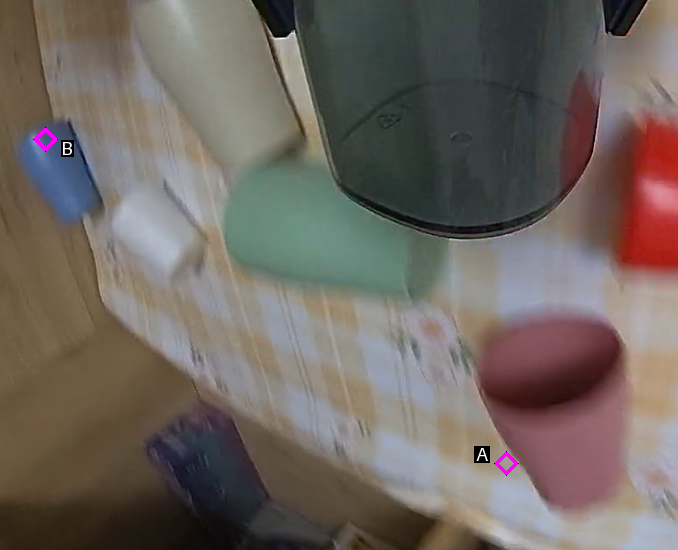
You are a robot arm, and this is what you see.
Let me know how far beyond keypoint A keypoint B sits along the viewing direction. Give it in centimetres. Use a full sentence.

Keypoint B is more remote from the camera than keypoint A by 16 centimeters.

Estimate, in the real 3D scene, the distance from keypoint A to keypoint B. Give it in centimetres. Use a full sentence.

Keypoint A and keypoint B sit about 54 centimeters from each other.

